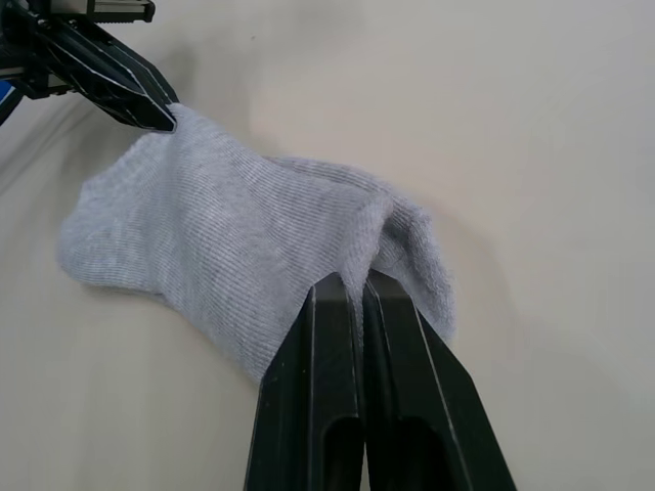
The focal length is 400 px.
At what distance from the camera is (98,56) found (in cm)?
19.1

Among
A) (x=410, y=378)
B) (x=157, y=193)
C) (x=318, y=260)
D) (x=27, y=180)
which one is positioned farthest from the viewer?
(x=27, y=180)

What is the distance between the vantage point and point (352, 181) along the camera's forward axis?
0.129m

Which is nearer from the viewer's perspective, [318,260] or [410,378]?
[410,378]

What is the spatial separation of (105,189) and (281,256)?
119mm

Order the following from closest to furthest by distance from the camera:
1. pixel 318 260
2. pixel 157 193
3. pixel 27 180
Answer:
1. pixel 318 260
2. pixel 157 193
3. pixel 27 180

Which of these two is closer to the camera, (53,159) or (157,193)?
(157,193)

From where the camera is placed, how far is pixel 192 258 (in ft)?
0.412

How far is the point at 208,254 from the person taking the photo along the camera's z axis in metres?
0.120

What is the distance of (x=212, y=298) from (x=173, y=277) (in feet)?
0.111

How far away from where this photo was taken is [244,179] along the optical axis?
5.58 inches

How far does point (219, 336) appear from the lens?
0.117 metres

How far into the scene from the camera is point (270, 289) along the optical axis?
0.372 ft

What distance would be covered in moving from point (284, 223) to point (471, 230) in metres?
0.058

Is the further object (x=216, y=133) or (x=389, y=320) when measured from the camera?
(x=216, y=133)

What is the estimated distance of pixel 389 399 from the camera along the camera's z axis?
60 millimetres

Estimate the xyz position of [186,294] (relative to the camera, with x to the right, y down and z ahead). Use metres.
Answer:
(-0.047, 0.017, 0.134)

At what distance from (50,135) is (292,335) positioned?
0.370 m

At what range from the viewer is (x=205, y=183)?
0.455 feet

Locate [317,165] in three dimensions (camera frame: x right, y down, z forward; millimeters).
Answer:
(-4, -26, 137)

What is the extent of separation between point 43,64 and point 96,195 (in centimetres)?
7.3

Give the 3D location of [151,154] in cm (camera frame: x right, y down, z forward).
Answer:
(-8.2, -4.0, 18.6)
